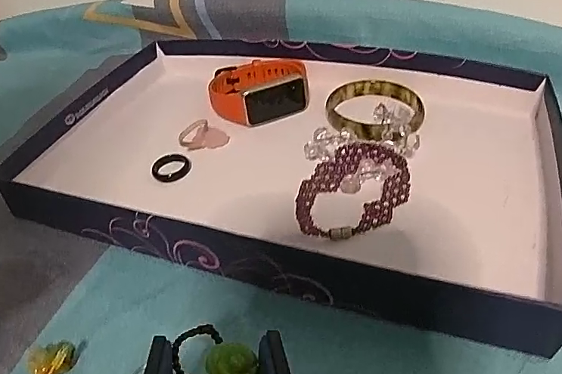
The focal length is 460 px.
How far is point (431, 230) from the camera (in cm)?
19.7
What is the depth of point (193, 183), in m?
0.254
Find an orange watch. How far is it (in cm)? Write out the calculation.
Pixel: (253, 93)
Opposite edges: (211, 104), (305, 79)
Apparent size = √((305 - 211)² + (104 - 79)²) = 97 px
True size ≈ 6.1 cm
Depth = focal length × true size / apparent size = 460 × 6.1 / 97 = 28.9 cm
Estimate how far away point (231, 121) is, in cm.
28.9
